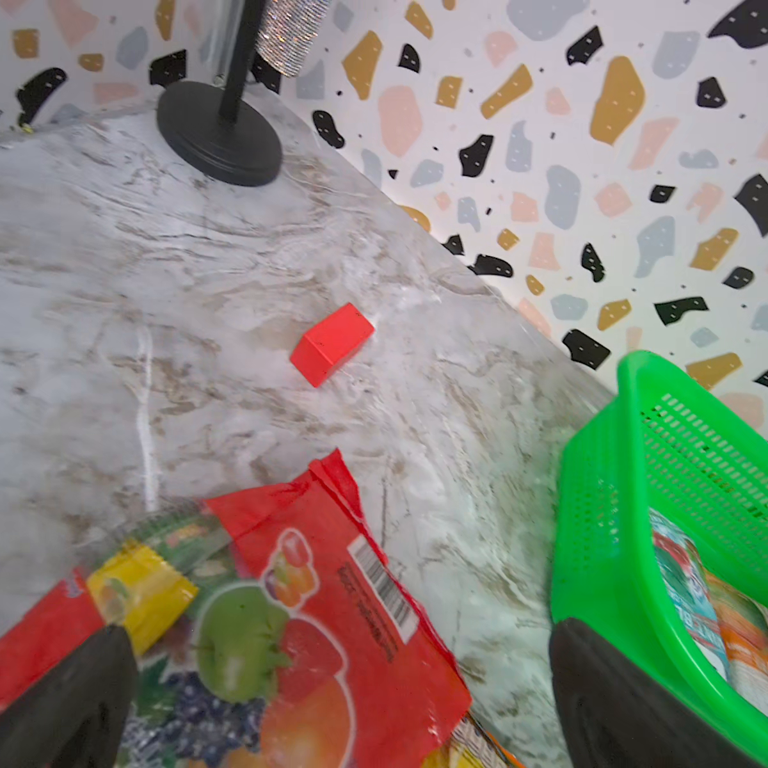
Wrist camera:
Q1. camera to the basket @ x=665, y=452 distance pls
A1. Roughly 385 mm

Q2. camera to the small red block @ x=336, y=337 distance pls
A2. Roughly 293 mm

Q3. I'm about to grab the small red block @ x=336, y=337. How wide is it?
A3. Roughly 30 mm

